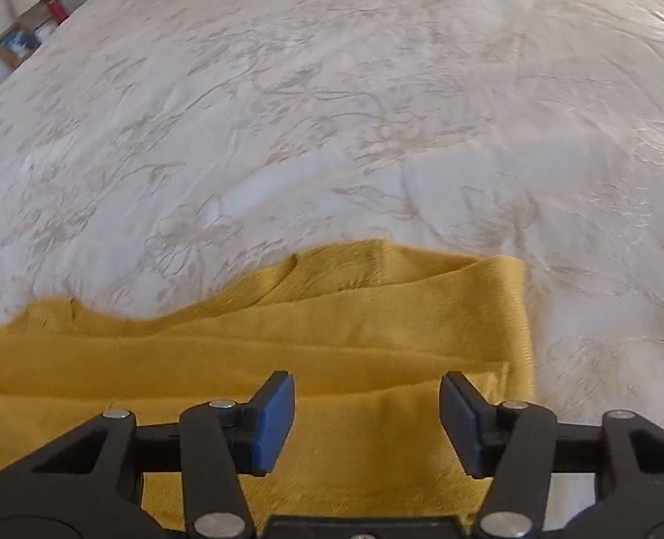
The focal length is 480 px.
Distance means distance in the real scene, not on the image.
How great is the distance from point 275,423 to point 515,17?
40.1 centimetres

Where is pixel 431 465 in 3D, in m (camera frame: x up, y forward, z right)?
(-0.078, 0.177, 0.038)

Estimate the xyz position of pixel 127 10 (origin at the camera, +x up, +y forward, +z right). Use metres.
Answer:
(0.586, 0.913, -0.476)

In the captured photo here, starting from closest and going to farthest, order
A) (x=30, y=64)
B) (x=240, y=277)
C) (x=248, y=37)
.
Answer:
(x=240, y=277) < (x=248, y=37) < (x=30, y=64)

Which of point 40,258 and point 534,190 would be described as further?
point 40,258

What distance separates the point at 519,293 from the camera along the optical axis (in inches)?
8.04

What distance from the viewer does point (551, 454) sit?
73 mm

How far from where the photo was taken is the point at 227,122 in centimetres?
39.4

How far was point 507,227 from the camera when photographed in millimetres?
234

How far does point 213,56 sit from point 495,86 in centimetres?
35.6

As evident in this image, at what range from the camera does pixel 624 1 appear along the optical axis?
32.8cm

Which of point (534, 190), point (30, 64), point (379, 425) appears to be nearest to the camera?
point (379, 425)

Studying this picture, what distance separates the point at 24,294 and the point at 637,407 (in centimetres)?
44.3

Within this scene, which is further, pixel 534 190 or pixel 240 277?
pixel 240 277

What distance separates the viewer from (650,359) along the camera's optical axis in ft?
0.557

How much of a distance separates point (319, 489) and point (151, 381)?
0.116 meters

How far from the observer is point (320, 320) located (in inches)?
9.19

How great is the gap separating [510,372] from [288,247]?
0.472ft

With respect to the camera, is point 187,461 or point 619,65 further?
point 619,65

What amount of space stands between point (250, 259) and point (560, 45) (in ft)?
0.916

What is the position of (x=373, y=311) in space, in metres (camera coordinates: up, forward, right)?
(-0.020, 0.226, 0.019)

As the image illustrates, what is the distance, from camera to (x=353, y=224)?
26.9cm

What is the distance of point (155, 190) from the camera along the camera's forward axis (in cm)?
36.8
